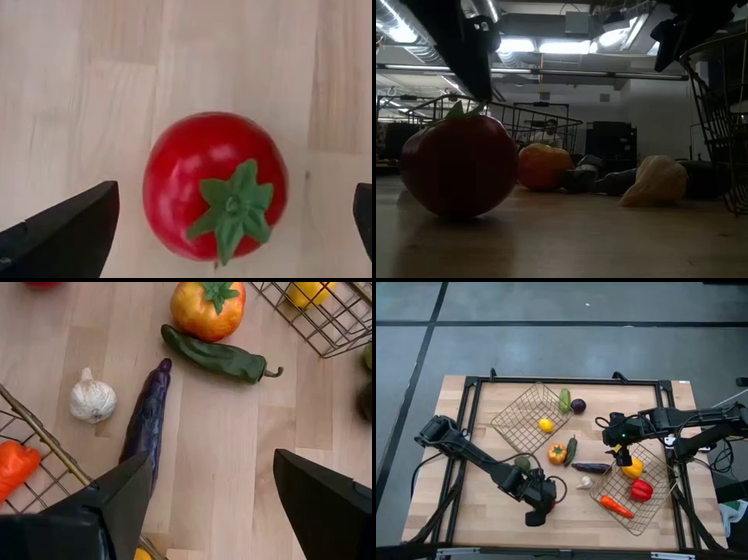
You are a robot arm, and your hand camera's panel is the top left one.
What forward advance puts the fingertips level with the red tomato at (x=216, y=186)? 2.3 centimeters
